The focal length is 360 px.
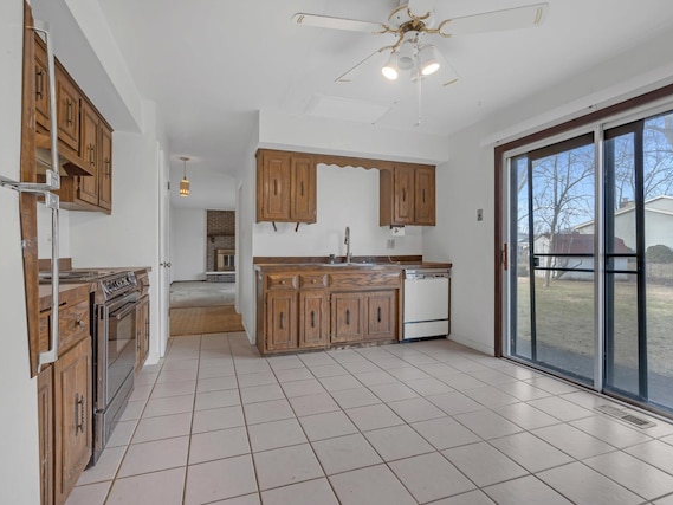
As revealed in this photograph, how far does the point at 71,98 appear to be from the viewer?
95.6 inches

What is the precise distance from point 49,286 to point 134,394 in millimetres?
1560

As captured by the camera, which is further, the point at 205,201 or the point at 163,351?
the point at 205,201

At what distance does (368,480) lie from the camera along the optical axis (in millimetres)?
1721

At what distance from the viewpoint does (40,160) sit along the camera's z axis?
217 cm

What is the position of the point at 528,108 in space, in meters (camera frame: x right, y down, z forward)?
(1.78, -1.34, 3.34)

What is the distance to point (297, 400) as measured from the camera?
2.66 meters

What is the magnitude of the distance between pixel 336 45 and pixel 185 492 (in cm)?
275

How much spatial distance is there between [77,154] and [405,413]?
9.42 ft

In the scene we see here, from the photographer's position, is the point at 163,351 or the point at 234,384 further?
the point at 163,351

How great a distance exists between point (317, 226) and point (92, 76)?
2671 millimetres

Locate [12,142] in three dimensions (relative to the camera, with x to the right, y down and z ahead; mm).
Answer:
(-895, -304, 1023)

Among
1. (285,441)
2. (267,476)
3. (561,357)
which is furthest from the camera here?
(561,357)

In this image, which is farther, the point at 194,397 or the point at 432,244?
the point at 432,244

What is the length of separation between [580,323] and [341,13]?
295 cm

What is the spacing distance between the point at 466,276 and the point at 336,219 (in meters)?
1.71

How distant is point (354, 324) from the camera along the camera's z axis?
4036 millimetres

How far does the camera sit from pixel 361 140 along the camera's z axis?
13.5 ft

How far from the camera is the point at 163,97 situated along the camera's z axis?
135 inches

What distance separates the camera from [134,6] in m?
2.13

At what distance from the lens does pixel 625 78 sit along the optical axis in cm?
253

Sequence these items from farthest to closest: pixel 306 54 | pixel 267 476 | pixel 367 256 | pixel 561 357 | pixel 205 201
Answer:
pixel 205 201 > pixel 367 256 > pixel 561 357 > pixel 306 54 > pixel 267 476

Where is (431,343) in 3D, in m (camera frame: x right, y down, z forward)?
(1.11, 1.07, 4.27)
